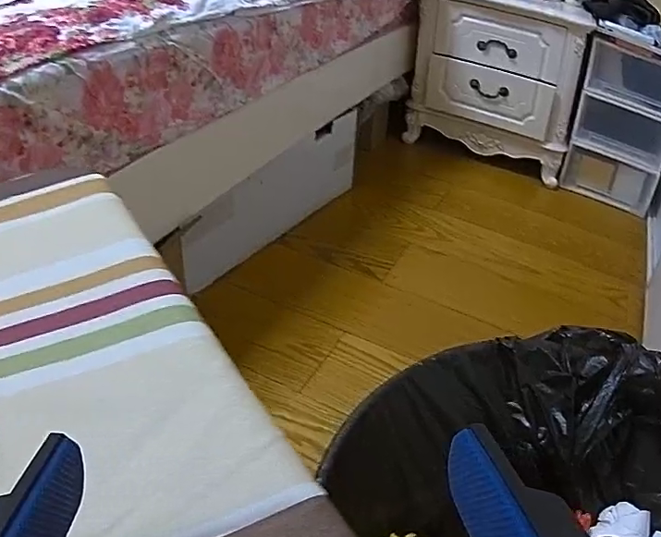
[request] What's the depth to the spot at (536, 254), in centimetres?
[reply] 143 cm
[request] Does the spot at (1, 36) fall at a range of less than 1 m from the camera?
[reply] Yes
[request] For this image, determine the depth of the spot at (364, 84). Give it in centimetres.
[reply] 149 cm
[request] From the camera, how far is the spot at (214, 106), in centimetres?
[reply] 95 cm
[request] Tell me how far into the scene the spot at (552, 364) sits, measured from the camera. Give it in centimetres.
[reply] 33 cm
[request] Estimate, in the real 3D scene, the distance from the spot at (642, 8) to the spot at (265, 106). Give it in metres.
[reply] 1.21 m
